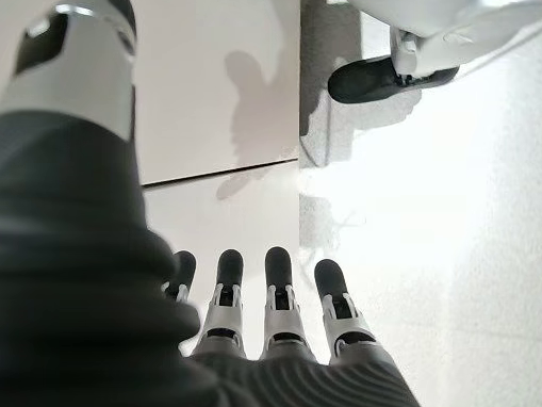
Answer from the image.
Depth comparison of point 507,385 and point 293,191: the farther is point 507,385.
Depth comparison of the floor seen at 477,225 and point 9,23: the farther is the floor seen at 477,225.
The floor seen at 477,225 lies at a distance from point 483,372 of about 10 in.
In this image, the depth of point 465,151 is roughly 22 in.
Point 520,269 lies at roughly 23 in from the camera.
